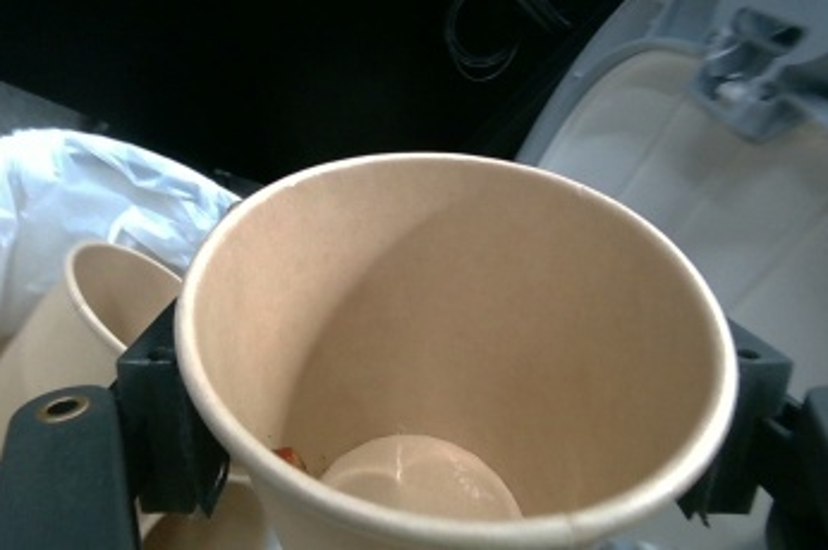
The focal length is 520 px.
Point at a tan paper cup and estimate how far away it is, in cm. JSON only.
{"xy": [451, 328], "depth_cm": 13.3}
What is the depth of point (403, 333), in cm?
13.5
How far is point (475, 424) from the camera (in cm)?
14.4
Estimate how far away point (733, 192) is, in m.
0.14
